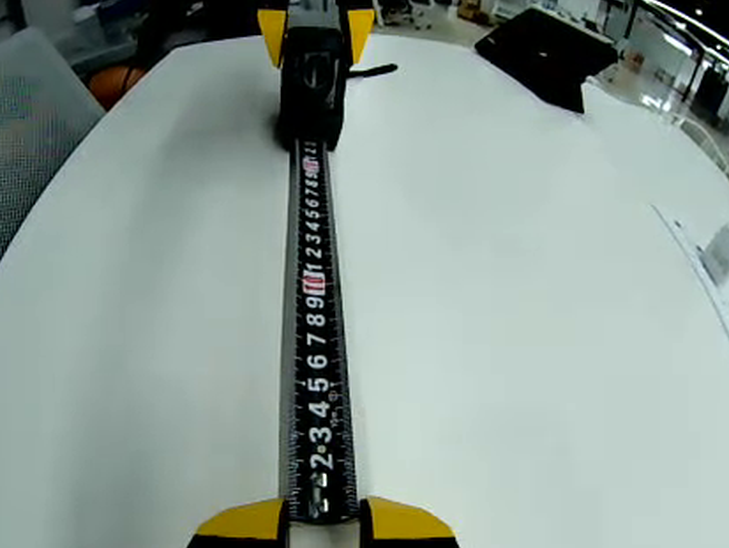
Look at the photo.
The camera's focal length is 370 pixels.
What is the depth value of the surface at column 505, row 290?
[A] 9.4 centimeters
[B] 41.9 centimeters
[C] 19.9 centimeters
C
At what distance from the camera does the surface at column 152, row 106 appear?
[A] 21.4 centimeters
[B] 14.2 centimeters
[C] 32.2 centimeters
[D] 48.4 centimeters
C
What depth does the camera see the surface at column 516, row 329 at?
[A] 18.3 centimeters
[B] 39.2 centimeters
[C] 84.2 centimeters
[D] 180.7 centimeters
A
